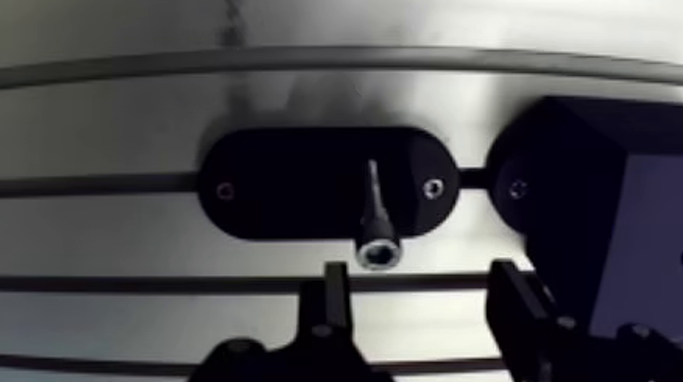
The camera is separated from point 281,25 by 8.6 in.
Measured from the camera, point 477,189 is 9.9 in away.
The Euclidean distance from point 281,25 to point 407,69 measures 2.0 in.
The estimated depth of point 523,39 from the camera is 8.9 in.
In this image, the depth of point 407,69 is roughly 9.0 in.
